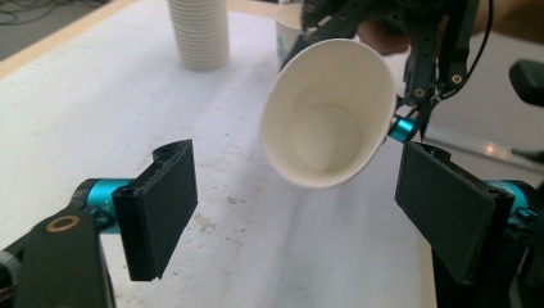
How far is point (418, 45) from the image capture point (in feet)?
0.560

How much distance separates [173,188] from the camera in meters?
0.084

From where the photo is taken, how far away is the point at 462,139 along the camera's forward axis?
3.846ft

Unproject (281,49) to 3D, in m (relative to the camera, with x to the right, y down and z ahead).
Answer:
(0.011, -0.127, 0.337)

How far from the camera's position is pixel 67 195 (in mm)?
245

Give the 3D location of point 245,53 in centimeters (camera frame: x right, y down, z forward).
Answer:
(-4.0, -15.2, 42.1)

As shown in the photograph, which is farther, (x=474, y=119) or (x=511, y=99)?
(x=511, y=99)

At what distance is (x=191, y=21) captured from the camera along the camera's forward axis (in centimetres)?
33.3

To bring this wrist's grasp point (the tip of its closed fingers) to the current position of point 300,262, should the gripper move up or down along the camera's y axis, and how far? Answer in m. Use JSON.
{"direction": "down", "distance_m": 0.077}

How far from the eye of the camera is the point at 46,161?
0.269 metres

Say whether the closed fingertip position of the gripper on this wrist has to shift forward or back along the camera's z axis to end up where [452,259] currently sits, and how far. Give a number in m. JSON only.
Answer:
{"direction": "back", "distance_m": 0.038}

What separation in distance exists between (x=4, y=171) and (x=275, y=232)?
0.849ft

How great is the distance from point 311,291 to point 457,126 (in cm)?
130.8

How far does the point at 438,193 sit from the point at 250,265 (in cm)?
16.4

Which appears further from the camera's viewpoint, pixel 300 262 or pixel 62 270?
pixel 300 262

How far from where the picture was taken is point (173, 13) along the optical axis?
33.7 centimetres

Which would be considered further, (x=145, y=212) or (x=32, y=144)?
(x=32, y=144)

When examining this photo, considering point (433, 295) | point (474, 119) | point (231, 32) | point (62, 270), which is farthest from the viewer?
point (474, 119)

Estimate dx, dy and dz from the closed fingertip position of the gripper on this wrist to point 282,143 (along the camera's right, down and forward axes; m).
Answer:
(-0.002, -0.015, 0.076)

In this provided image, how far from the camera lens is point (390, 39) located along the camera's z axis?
0.733 ft

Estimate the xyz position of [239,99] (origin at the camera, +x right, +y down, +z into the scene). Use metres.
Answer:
(-0.041, -0.067, 0.346)

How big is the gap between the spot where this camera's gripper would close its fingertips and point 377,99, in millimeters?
88

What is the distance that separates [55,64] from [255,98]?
0.282m

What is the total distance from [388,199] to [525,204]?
199mm

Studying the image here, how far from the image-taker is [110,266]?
20.7cm

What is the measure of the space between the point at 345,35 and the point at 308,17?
0.029 m

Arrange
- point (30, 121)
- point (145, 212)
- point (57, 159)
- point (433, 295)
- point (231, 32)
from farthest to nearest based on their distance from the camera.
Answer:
point (231, 32), point (30, 121), point (57, 159), point (433, 295), point (145, 212)
